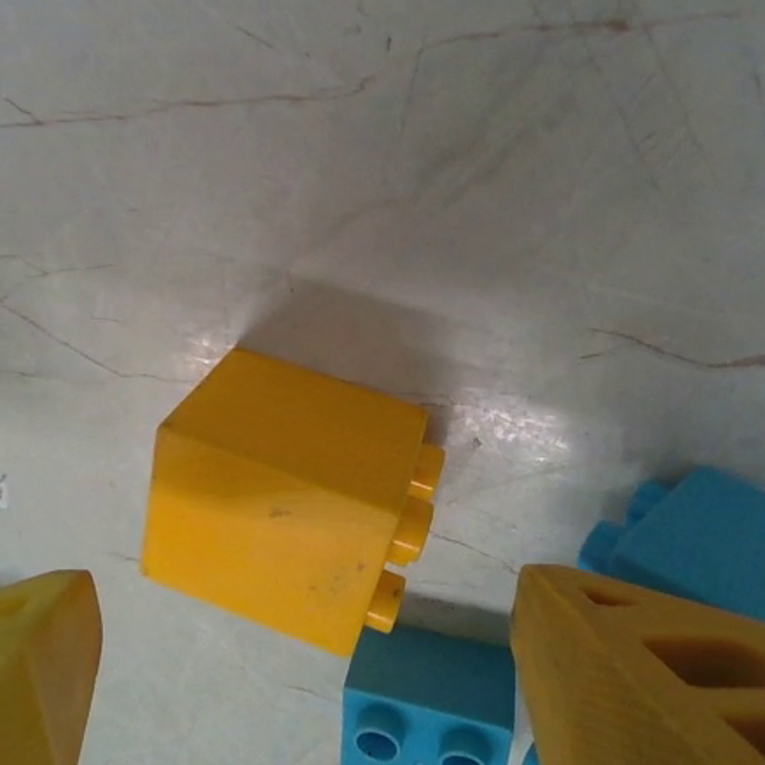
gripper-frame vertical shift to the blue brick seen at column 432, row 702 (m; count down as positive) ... 0.04
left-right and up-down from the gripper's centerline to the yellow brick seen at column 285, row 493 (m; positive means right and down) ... (0.00, -0.01)
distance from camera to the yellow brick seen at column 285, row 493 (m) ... 0.10
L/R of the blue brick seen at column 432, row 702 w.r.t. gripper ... right
